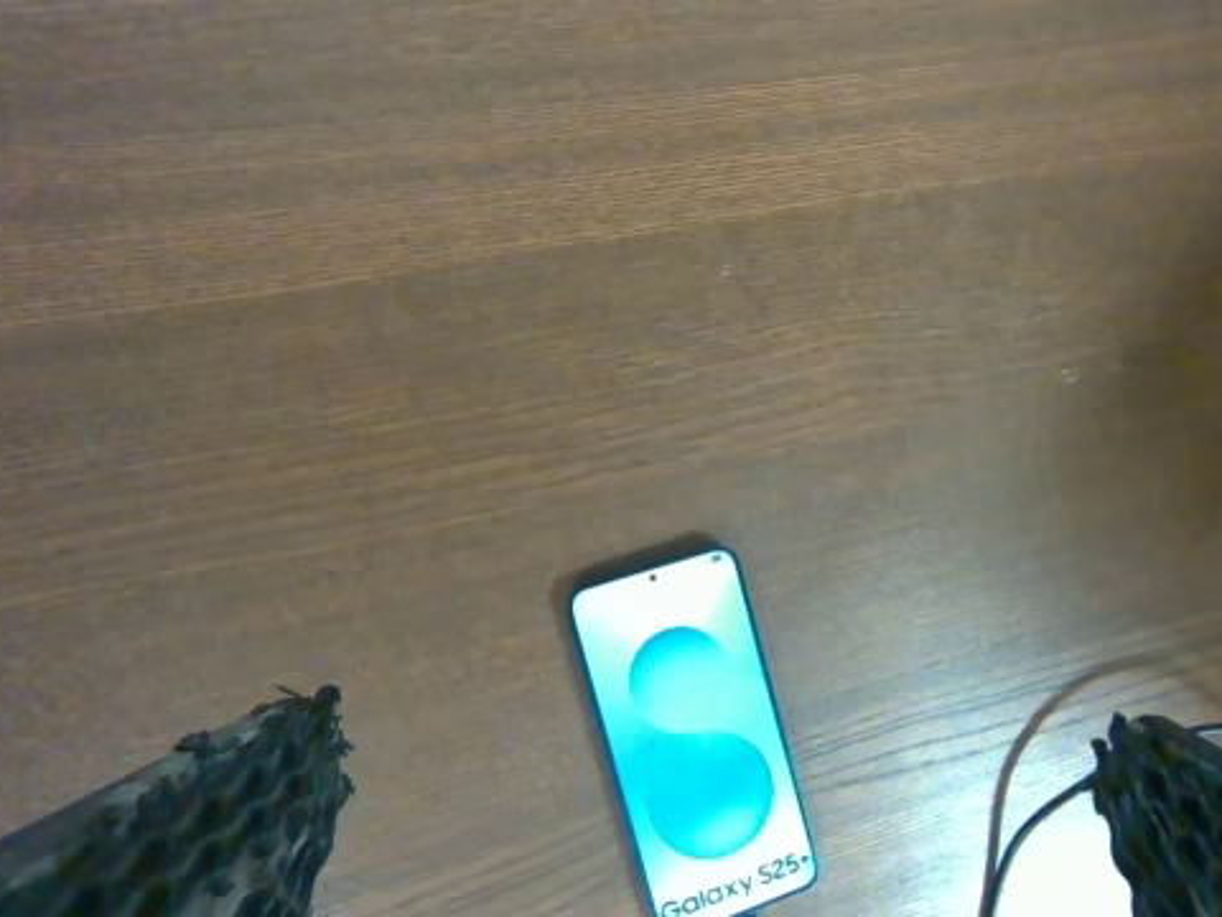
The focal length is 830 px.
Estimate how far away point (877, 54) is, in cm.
39.3
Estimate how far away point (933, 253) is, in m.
0.397
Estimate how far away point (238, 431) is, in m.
0.319
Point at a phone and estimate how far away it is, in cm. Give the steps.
Position in the image: (670, 650)
Opposite edges: (612, 761), (777, 717)
Span in pixels = sqrt((777 - 612)^2 + (761 - 717)^2) = 171 px
True span: about 7.3 cm
Distance from the camera = focal length * true span / span in pixels = 830 * 7.3 / 171 = 35.4 cm
